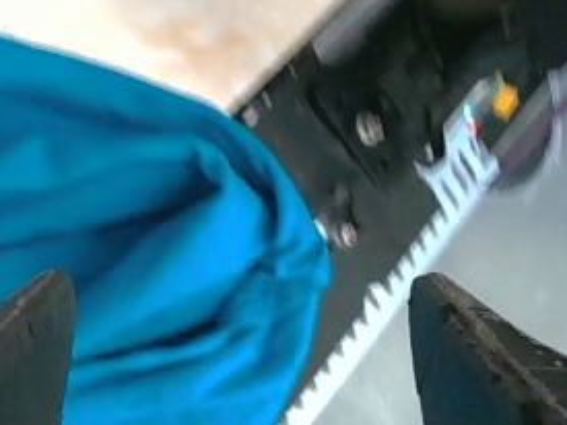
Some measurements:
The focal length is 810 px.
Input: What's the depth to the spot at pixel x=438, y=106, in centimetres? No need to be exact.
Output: 42 centimetres.
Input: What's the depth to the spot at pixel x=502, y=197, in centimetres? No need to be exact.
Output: 46 centimetres.
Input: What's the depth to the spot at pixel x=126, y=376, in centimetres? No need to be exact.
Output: 30 centimetres.
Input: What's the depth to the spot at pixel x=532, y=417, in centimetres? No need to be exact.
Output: 9 centimetres.
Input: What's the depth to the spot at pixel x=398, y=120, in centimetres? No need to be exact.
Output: 40 centimetres.
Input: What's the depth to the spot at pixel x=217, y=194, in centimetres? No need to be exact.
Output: 28 centimetres.
